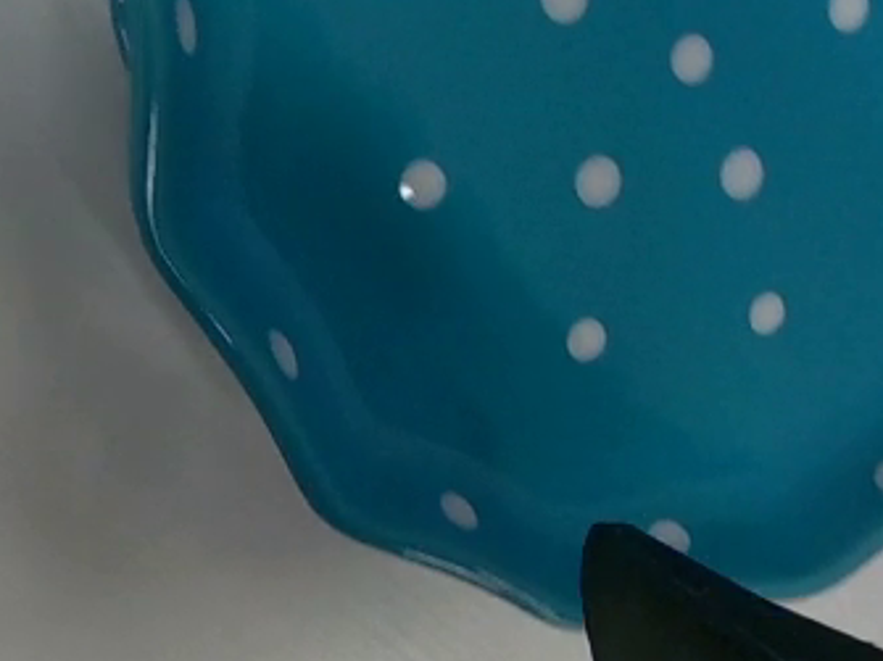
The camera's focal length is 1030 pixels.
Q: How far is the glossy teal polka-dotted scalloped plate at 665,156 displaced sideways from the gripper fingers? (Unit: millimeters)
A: Close to 63 millimeters to the right.
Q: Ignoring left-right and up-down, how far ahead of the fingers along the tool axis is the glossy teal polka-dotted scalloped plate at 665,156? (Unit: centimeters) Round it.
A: 6 centimeters more.
